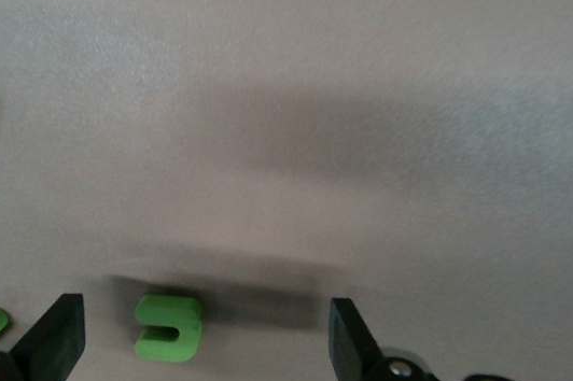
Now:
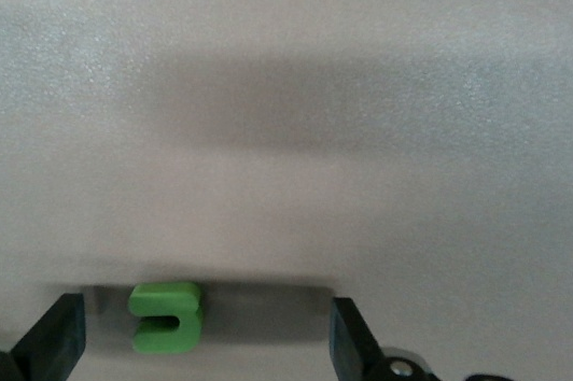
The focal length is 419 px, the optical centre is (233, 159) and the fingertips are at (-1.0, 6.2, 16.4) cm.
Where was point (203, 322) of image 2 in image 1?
[202, 335]
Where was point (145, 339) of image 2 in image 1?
[147, 346]
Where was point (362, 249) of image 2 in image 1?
[365, 269]
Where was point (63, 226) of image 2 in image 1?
[86, 233]
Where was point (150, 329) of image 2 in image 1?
[152, 338]
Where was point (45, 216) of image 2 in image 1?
[71, 223]
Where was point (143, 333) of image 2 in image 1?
[145, 340]
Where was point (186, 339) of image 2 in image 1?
[185, 350]
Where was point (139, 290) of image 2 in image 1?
[145, 300]
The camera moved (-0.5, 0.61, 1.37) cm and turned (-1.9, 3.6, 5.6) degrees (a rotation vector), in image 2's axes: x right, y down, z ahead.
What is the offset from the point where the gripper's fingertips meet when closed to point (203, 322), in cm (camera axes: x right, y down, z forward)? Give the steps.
Match in image 1: (202, 335)
Lens distortion: small
With the camera's turn undone = (202, 335) rotated by (1.9, -3.6, -5.6) degrees = (193, 323)
Disparity in x = 193 − 203 = -10 px
Pixels from centre = 193 − 233 = -40 px
Depth = (focal length × move right − pixels from centre × move ahead) / disparity = (419 × (-0.5) − (-40) × 1.37) / (-10) = (-209.5 − (-54.8)) / (-10) = -154.7 / (-10) = 15.5 cm
Right of the camera = (x − centre x) × depth / focal length = (203 − 233) × 15.5 / 419 = -1.1 cm
Down from the camera = (y − centre y) × depth / focal length = (322 − 159) × 15.5 / 419 = 6.0 cm
From the fingertips = (right, down, depth) − fingertips = (-1.1, 6.0, 15.5) − (-1.0, 6.2, 16.4) = (-0.1, -0.2, -0.9) cm
Between the fingers? yes
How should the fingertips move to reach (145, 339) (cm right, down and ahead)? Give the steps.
Match in image 1: (147, 346)
Lens distortion: small
With the camera's turn undone = (147, 346) rotated by (1.9, -3.6, -5.6) degrees = (139, 341)
Disparity in x = 139 − 145 = -6 px, too small to triangulate
Depth by eye ≈ 14.5 cm
Right of the camera = (x − centre x) × depth / focal length = (145 − 233) × 14.5 / 419 = -3.0 cm
Down from the camera = (y − centre y) × depth / focal length = (339 − 159) × 14.5 / 419 = 6.2 cm
From the fingertips = (right, down, depth) − fingertips = (-3.0, 6.2, 14.5) − (-1.0, 6.2, 16.4) = (-2.0, 0.0, -1.9) cm
Between the fingers? maybe
